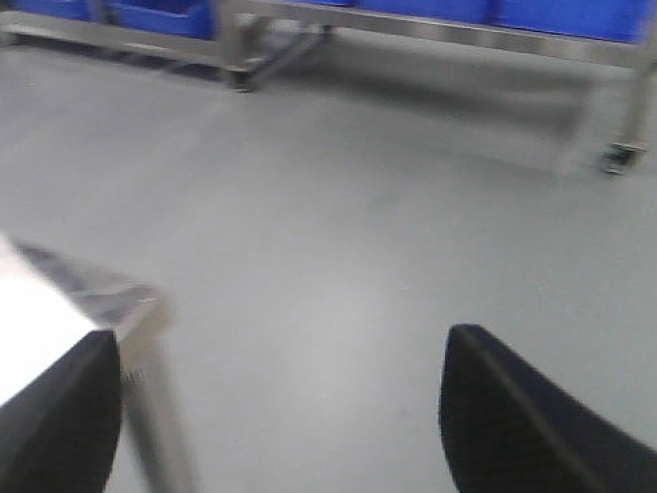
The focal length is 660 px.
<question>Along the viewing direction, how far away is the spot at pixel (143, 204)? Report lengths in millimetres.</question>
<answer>approx. 1964 millimetres</answer>
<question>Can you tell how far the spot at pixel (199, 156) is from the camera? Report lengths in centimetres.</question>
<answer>approx. 218.7 centimetres</answer>
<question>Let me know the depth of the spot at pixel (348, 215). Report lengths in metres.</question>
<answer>approx. 1.916 metres</answer>
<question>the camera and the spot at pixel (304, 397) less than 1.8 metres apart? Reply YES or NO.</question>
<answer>YES</answer>
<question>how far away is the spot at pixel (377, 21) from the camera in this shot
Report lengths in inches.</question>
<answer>approx. 85.4 inches</answer>
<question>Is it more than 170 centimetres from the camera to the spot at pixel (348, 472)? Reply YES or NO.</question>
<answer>NO</answer>
